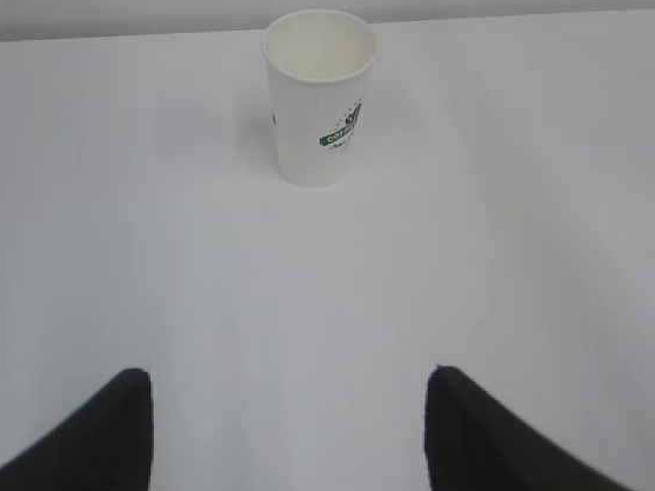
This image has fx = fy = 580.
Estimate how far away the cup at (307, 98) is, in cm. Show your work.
Real span ≈ 6.8 cm
Edge pixels: (271, 98), (363, 98)
Span in the image = 363 - 271 = 92 px
Depth = focal length · real span / span in the image = 580 · 6.8 / 92 = 42.9 cm
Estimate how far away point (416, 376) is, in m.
0.38
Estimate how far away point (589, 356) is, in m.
0.39
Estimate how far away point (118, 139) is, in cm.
51.8
